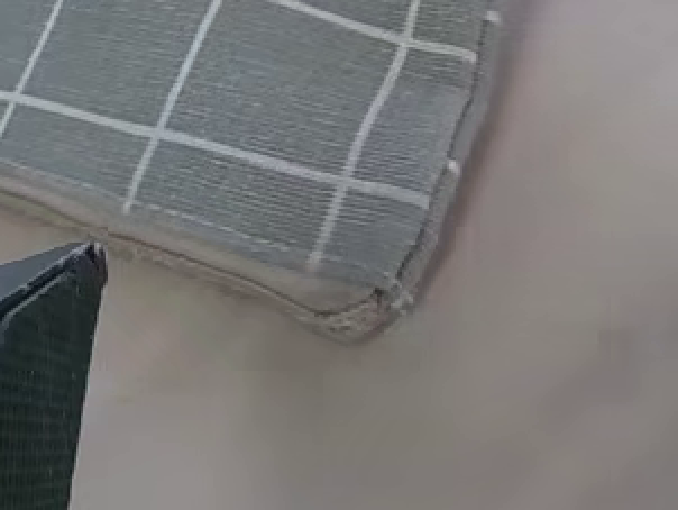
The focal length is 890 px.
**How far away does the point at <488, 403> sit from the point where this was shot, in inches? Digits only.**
5.4

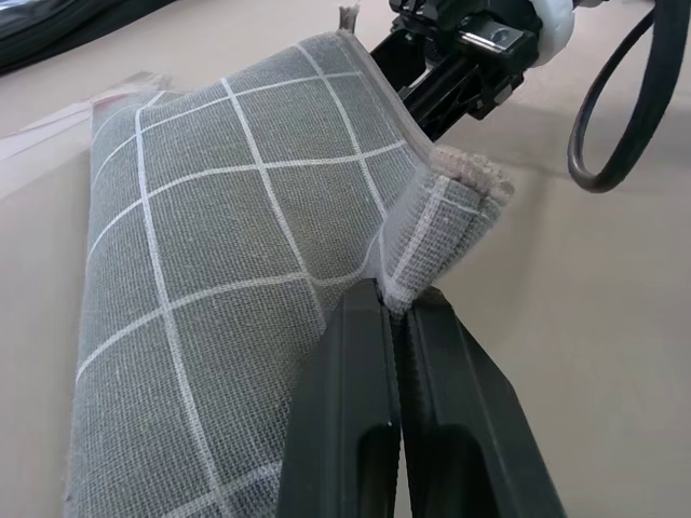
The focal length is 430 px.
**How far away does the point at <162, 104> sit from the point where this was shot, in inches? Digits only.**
6.0

